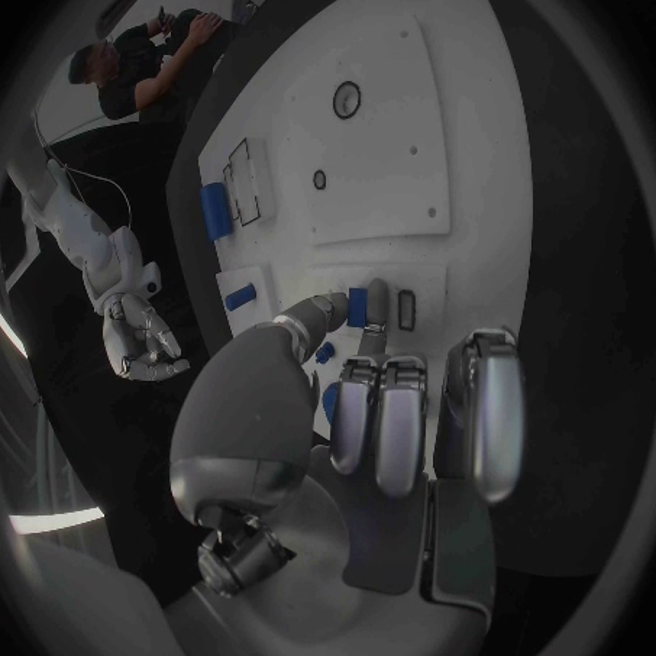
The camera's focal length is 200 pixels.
Q: Depth of the point at (429, 142) from the viewer (centimeters)? Reply in plain English.
A: Approximately 8.1 centimeters.
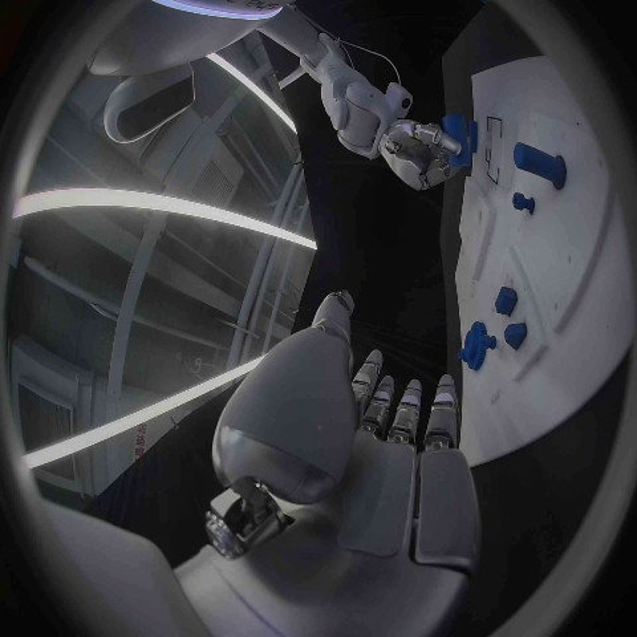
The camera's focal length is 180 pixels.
Q: Depth of the point at (197, 348) from the viewer (centimeters)? Reply in plain English.
A: Approximately 222.6 centimeters.
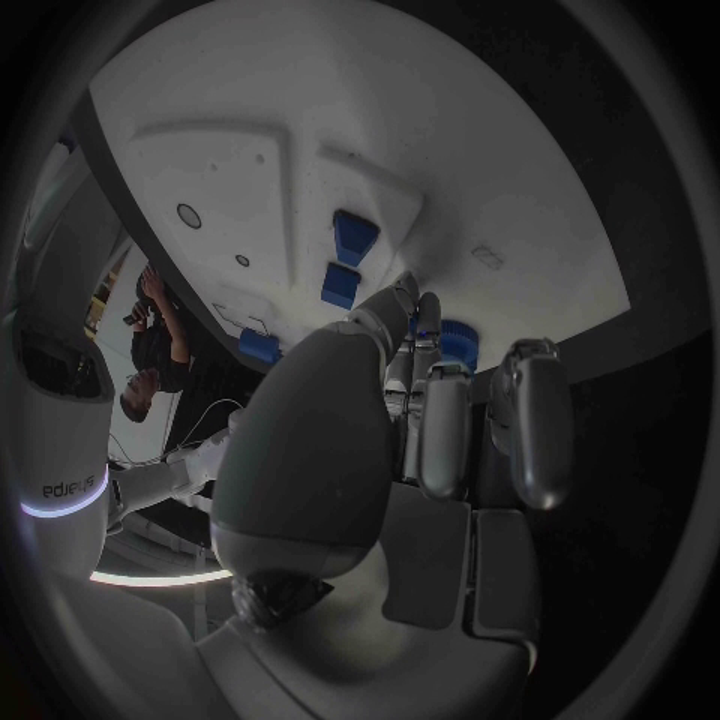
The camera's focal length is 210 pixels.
Q: Depth of the point at (309, 326) from the viewer (centimeters)? Reply in plain English.
A: Approximately 23.6 centimeters.
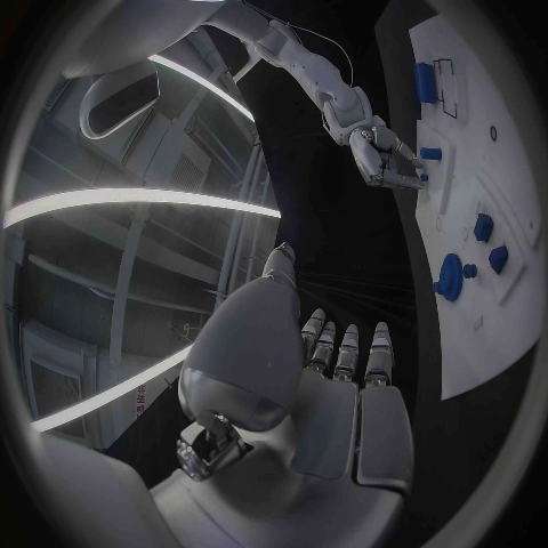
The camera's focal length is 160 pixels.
Q: Depth of the point at (158, 198) from the viewer (centimeters)? Reply in plain English.
A: Approximately 118.8 centimeters.
